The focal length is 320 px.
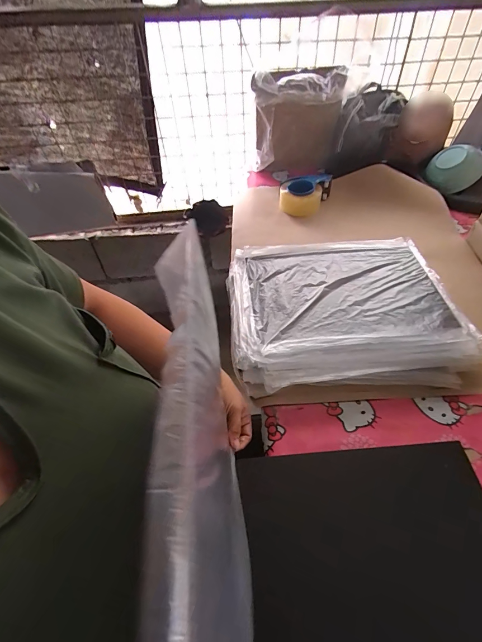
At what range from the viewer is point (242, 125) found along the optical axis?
42.27 inches

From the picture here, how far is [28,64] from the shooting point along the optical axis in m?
1.004

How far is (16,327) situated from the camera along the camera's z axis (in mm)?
207

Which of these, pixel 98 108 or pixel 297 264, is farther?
pixel 98 108

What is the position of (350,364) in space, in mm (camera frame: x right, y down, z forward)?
(194, 79, 535)

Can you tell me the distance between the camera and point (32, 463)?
0.174 m

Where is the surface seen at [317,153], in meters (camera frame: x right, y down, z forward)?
(0.263, -0.549, 1.096)

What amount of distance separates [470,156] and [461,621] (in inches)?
43.10

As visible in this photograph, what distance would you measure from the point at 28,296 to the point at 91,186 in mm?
1102

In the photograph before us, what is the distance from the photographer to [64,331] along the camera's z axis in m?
0.243

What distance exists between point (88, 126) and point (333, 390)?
3.742 feet

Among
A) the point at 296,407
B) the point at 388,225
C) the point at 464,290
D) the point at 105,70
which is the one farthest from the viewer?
the point at 105,70

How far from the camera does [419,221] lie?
915 mm

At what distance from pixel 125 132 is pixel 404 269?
3.292 feet

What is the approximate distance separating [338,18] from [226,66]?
1.032ft

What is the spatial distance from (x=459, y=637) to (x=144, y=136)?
1381mm

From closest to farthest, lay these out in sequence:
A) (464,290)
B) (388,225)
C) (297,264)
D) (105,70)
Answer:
1. (297,264)
2. (464,290)
3. (388,225)
4. (105,70)

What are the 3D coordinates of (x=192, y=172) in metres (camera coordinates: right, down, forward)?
(-0.165, -0.510, 1.173)

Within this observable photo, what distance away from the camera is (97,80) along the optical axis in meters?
1.062

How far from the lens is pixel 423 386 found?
0.532m

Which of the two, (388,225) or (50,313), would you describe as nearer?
(50,313)

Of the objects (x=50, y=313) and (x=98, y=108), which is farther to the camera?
(x=98, y=108)

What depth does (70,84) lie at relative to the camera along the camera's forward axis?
105.4 cm
